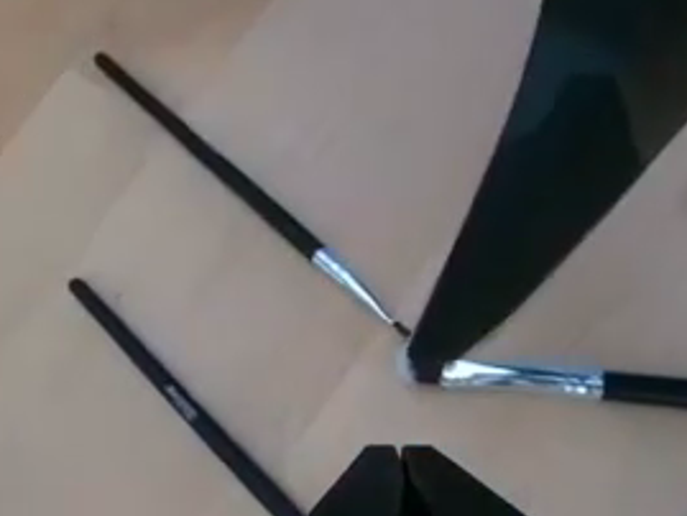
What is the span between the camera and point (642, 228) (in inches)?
8.96

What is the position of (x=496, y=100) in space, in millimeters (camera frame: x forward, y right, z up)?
(249, 44, 45)

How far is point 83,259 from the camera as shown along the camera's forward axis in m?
0.255

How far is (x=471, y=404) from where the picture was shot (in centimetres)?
21.9

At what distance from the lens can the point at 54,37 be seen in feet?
0.937

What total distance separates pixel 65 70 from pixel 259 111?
7.2 cm

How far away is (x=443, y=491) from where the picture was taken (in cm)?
8.8

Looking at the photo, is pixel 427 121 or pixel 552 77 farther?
pixel 427 121

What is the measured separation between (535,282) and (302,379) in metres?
0.101

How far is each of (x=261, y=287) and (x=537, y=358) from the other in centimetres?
8.0

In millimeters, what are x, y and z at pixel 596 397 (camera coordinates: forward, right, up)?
(214, 65, -36)

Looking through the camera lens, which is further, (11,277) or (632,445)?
(11,277)

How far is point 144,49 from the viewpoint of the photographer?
277 millimetres

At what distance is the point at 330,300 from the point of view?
9.29 inches

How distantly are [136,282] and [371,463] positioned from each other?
166 mm

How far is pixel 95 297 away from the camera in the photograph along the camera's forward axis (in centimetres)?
24.7

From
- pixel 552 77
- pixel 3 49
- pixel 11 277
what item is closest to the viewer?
pixel 552 77

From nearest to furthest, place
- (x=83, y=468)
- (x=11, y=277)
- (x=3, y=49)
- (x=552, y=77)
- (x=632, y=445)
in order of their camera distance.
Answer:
(x=552, y=77) < (x=632, y=445) < (x=83, y=468) < (x=11, y=277) < (x=3, y=49)

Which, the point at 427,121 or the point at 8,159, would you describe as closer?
the point at 427,121

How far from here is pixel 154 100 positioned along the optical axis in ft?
0.875

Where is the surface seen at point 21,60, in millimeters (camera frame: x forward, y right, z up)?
(285, -110, 67)

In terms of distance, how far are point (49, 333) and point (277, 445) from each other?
8.0 cm
